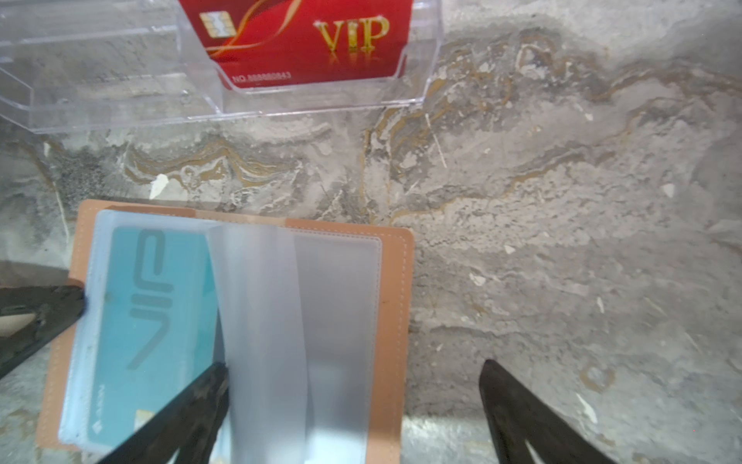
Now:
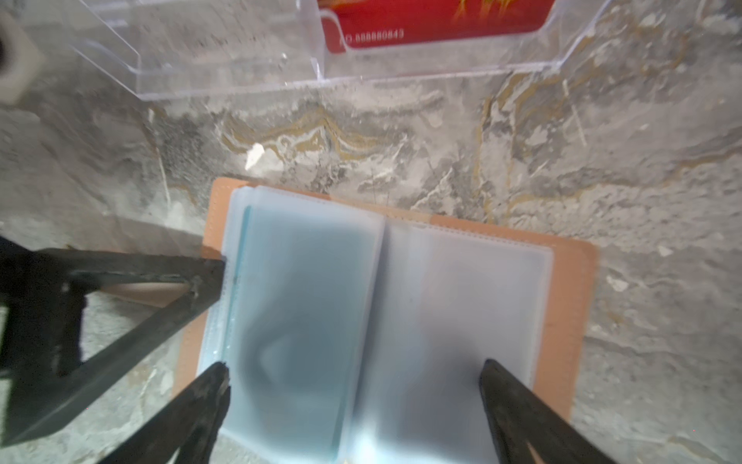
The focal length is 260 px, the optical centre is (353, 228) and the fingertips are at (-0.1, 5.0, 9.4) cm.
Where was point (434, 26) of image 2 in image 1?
[315, 70]
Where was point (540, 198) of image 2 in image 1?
[414, 212]
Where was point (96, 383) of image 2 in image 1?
out of view
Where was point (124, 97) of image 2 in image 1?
[15, 131]
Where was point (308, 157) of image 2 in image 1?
[211, 185]
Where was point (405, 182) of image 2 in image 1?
[302, 204]
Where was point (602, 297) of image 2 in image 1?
[467, 292]
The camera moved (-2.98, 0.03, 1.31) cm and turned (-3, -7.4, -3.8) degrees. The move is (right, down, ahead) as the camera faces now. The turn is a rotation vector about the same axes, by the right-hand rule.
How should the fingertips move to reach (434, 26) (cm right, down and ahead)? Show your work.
Match in image 1: (315, 70)
Lens distortion: small
With the camera's turn undone = (315, 70) rotated by (3, 7.4, 3.8) degrees = (359, 51)
Parallax in x = 359 - 434 = -75 px
Pixels from centre = 359 - 353 = 6 px
Depth = (focal length · move right - pixels from centre · move ahead) / parallax = (260 · (-2.98) - 6 · 1.31) / (-75) = (-774.8 - 7.86) / (-75) = -782.66 / (-75) = 10.4 cm
Right of the camera ≈ 3.3 cm
Down from the camera ≈ -7.6 cm
From the fingertips = (right, down, depth) - fingertips = (3.3, -7.6, 10.4) - (-0.1, 5.0, 9.4) = (3.4, -12.6, 1.0) cm
Between the fingers? no
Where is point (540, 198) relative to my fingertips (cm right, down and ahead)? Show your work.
Match in image 1: (414, 212)
Lens distortion: small
With the camera's turn undone = (414, 212) rotated by (3, 7.4, 3.8) degrees = (453, 203)
Parallax in x = 453 - 540 = -87 px
Pixels from centre = 453 - 353 = 100 px
Depth = (focal length · move right - pixels from centre · move ahead) / parallax = (260 · (-2.98) - 100 · 1.31) / (-87) = (-774.8 - 131) / (-87) = -905.8 / (-87) = 10.4 cm
Right of the camera = (x - centre x) · depth / focal length = (540 - 353) · 10.4 / 260 = 7.5 cm
Down from the camera = (y - centre y) · depth / focal length = (198 - 228) · 10.4 / 260 = -1.2 cm
From the fingertips = (right, down, depth) - fingertips = (7.5, -1.2, 10.4) - (-0.1, 5.0, 9.4) = (7.6, -6.2, 1.0) cm
Between the fingers? no
